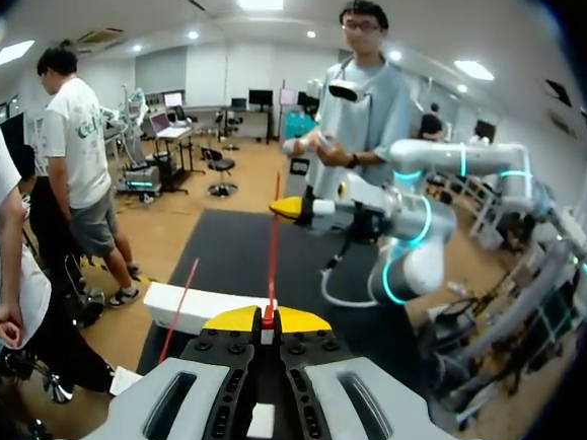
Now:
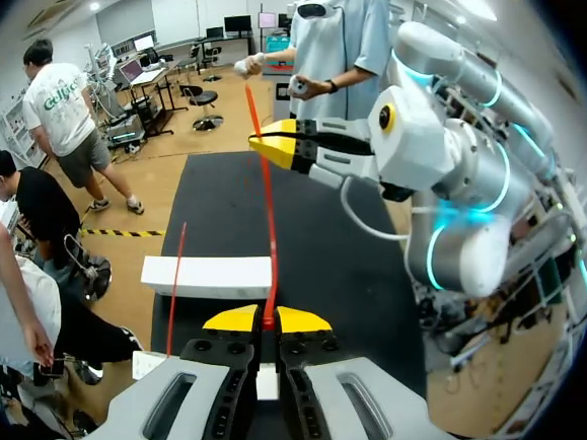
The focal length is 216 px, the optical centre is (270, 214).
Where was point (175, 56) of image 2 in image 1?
[200, 119]
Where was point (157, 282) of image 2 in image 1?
[160, 306]
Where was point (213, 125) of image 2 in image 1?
[227, 192]
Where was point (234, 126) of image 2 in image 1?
[247, 196]
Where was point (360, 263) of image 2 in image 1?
[363, 318]
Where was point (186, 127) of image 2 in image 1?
[201, 190]
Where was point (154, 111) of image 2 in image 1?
[173, 168]
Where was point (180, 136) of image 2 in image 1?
[194, 197]
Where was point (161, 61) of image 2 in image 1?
[187, 120]
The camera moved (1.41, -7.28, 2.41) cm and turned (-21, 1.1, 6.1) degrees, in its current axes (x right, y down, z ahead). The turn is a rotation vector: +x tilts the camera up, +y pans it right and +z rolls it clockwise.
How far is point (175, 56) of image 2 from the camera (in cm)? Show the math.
Match in image 1: (200, 119)
Lens distortion: too large to triangulate
Depth by eye ≈ 328.8 cm
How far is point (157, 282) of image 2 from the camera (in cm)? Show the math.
Match in image 1: (160, 306)
Lens distortion: too large to triangulate
Depth by eye ≈ 38.2 cm
